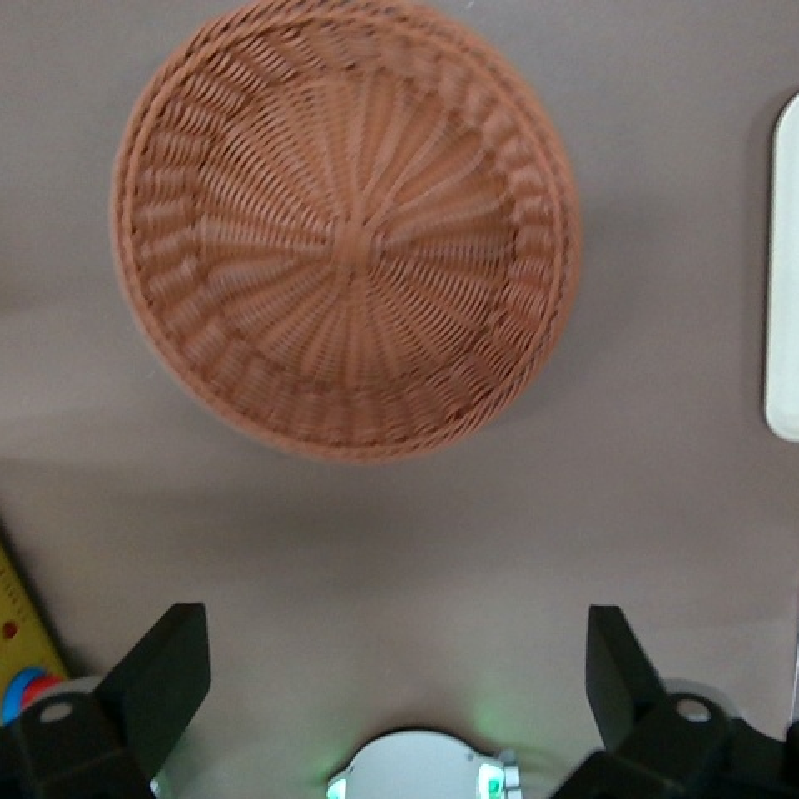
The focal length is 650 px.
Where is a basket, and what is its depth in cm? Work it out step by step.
Pixel: (347, 235)
Edges: (112, 231), (578, 231)
Span in pixels = 578 - 112 = 466 px
Actual span ≈ 28.7 cm
Distance from the camera = focal length * actual span / span in pixels = 650 * 28.7 / 466 = 40.0 cm
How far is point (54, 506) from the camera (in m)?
0.545
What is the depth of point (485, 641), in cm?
61.9
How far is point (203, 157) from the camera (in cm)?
41.7
